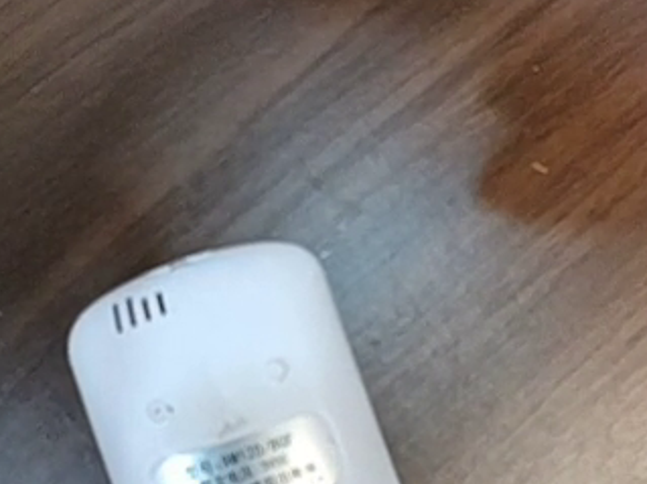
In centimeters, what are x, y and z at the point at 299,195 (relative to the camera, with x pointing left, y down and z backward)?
(0.4, -0.9, -12.5)

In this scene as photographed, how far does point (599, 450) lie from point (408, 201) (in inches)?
2.30

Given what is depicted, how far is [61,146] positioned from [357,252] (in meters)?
0.06

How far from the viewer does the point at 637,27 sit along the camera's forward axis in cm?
13.2

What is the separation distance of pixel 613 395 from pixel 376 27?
0.09 m

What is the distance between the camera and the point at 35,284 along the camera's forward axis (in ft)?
0.40

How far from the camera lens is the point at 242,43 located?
0.429 ft

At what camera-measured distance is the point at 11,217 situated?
12.4cm

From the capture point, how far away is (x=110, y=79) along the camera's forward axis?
0.426 feet

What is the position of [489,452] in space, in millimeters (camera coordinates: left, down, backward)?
(-30, 37, -115)

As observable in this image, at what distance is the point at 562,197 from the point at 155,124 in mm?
78

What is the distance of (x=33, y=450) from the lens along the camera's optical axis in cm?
11.6

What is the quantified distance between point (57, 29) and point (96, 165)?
0.03 m

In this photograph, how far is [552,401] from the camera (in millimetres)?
117

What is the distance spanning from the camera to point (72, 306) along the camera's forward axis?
0.12m

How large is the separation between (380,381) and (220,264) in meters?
0.04

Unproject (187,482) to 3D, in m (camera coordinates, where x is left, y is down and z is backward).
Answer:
(0.020, 0.035, -0.094)

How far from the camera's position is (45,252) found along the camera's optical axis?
0.12 m
